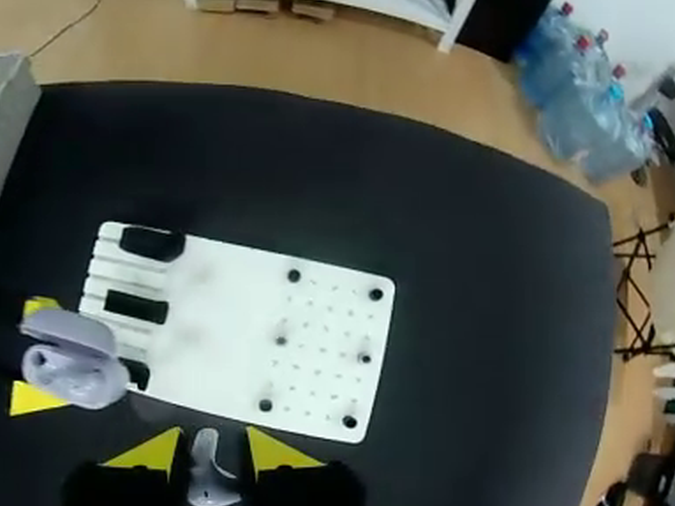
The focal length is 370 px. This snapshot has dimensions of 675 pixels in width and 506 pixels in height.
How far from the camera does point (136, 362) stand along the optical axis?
0.286 metres

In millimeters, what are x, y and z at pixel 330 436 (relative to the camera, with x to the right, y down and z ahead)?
(1, 166, 314)

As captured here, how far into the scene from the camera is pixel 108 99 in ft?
1.192

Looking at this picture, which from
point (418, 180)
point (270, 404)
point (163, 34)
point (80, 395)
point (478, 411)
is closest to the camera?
point (80, 395)

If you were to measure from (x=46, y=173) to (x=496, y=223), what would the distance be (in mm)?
525

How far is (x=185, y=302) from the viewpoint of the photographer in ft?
1.041

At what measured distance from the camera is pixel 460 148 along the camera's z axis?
43.4cm

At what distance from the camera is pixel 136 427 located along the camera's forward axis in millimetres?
284

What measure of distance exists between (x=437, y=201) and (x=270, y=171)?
0.607 ft

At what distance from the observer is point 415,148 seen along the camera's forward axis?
41.9cm

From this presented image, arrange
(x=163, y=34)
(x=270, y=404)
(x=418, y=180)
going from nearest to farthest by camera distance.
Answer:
1. (x=270, y=404)
2. (x=418, y=180)
3. (x=163, y=34)

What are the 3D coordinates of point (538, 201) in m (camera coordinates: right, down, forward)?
(0.273, -0.073, 0.444)

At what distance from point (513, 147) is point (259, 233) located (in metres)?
1.444

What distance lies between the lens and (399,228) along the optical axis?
0.388 meters

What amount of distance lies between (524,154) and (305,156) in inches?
55.15

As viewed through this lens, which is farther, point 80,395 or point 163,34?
point 163,34

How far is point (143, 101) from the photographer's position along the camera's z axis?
371 mm

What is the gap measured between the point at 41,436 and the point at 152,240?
24.1 cm

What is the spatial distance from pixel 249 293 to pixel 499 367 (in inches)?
11.16

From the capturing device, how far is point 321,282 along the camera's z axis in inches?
13.70

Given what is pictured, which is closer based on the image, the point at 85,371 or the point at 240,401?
the point at 85,371

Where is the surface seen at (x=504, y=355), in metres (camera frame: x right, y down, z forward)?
(0.196, 0.104, 0.381)

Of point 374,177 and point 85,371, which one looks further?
point 374,177
